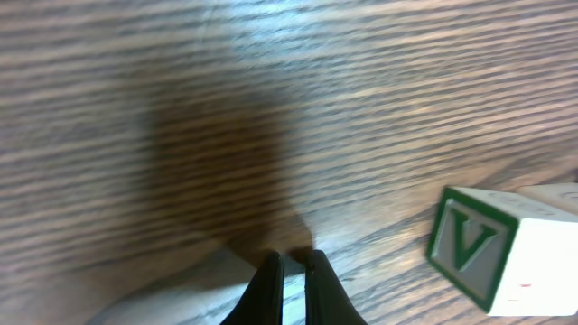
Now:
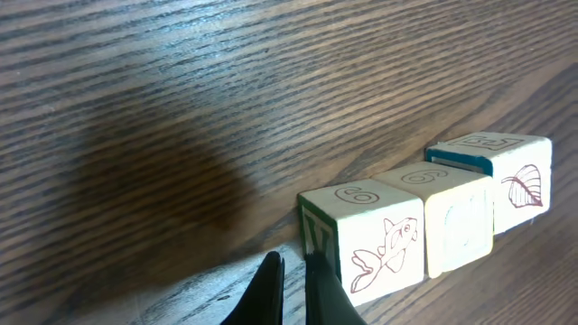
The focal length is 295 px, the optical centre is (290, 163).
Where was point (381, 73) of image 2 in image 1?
[558, 80]
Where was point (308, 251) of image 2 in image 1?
[443, 251]
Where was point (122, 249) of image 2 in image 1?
[276, 211]
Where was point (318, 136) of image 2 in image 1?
[477, 136]
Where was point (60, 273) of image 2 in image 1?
[220, 222]
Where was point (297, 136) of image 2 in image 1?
[458, 132]
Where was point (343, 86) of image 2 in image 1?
[515, 87]
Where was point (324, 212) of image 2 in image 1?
[493, 214]
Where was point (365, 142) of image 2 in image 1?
[521, 150]
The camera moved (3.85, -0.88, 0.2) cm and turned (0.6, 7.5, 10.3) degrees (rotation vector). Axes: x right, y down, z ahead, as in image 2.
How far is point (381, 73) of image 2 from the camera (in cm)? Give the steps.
Match in image 1: (558, 80)
Lens distortion: small
Corrected for the turn = (558, 80) rotated by (-0.6, -7.5, -10.3) degrees = (478, 52)
Shift in x = 478 - 381 = 97 px
Pixels from centre = 478 - 290 = 188 px
Depth = (focal length * move right - pixels from centre * move ahead) / shift = (295 * 3.85 - 188 * 0.2) / 97 = (1135.75 - 37.6) / 97 = 1098.15 / 97 = 11.3 cm
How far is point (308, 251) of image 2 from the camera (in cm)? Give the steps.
Match in image 1: (443, 251)
Lens distortion: small
Corrected for the turn = (443, 251) rotated by (-0.6, -7.5, -10.3) degrees = (410, 225)
Shift in x = 410 - 308 = 102 px
Pixels from centre = 410 - 290 = 120 px
Depth = (focal length * move right - pixels from centre * move ahead) / shift = (295 * 3.85 - 120 * 0.2) / 102 = (1135.75 - 24) / 102 = 1111.75 / 102 = 10.9 cm
